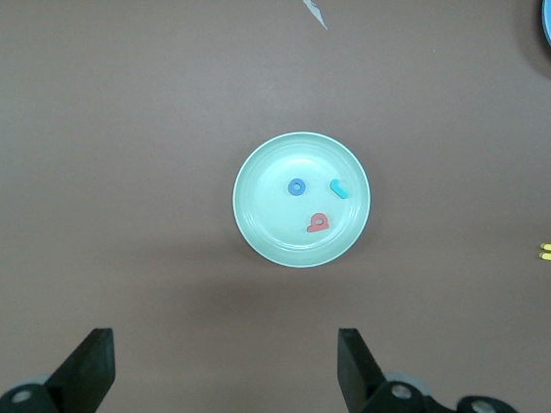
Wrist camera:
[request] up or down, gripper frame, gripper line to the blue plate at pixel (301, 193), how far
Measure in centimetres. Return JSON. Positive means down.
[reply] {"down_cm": -2.5}
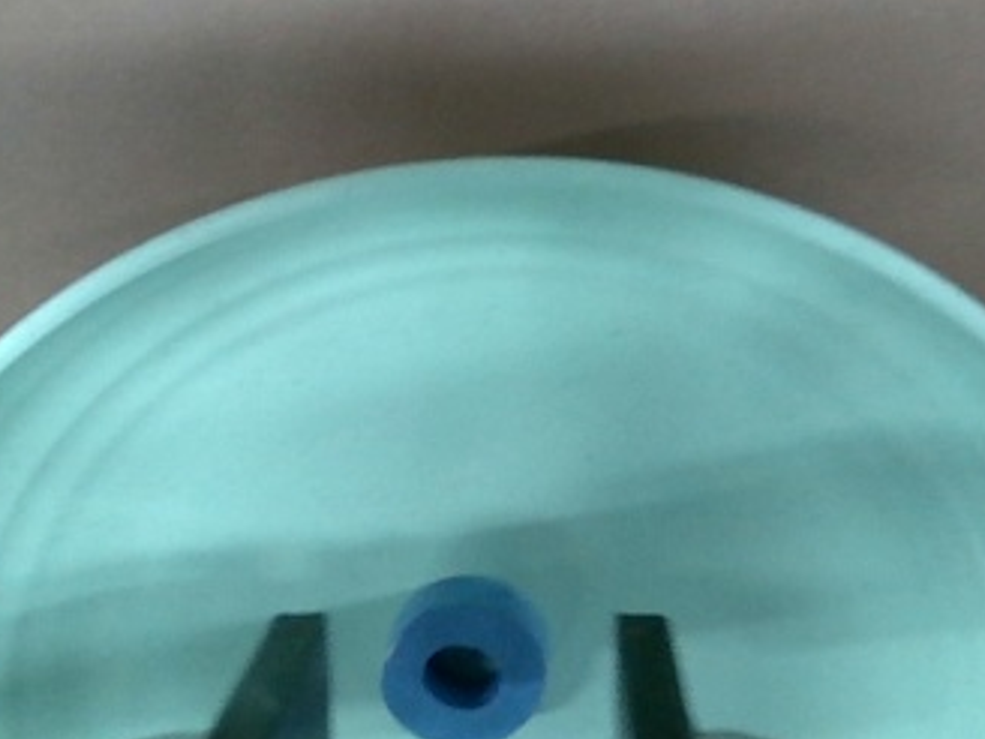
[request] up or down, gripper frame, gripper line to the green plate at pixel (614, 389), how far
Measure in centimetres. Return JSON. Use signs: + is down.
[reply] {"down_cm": -4.1}
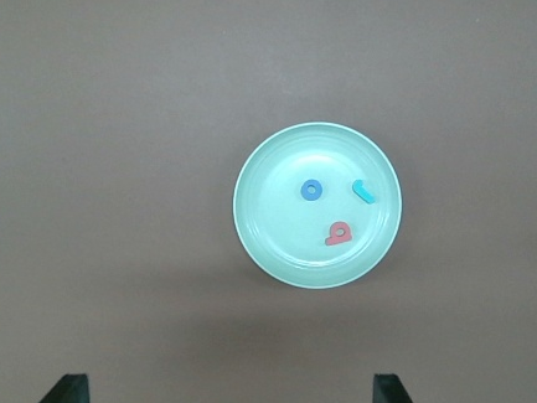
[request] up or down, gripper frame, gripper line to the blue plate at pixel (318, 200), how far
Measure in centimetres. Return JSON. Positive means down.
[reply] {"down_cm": -2.8}
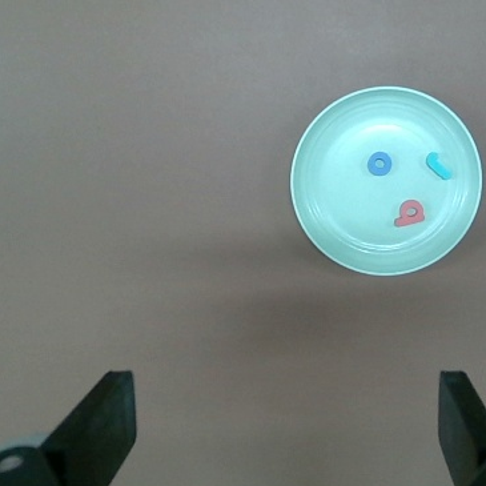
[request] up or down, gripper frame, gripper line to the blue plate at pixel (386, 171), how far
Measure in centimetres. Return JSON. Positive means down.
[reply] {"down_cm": -4.5}
